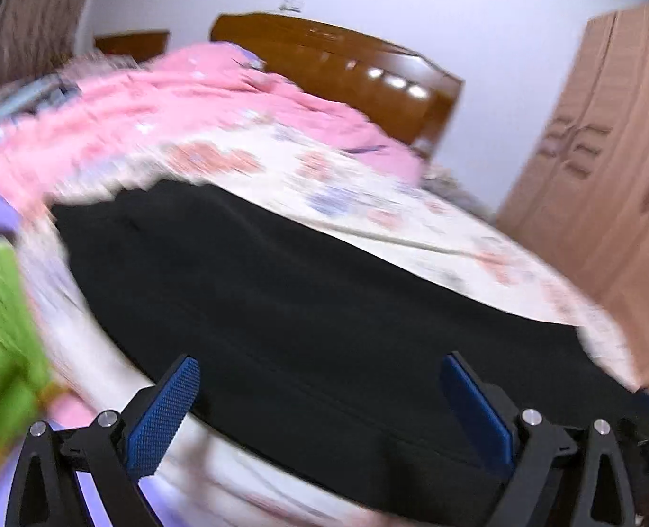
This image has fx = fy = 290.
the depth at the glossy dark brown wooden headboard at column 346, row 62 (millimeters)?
1457 millimeters.

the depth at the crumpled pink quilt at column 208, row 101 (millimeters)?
756 millimeters.

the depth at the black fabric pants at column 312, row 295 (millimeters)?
214 millimeters.

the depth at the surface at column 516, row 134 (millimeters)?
1423 millimeters.

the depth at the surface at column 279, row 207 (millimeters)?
328 millimeters.

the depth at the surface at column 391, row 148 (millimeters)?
1344 millimeters.

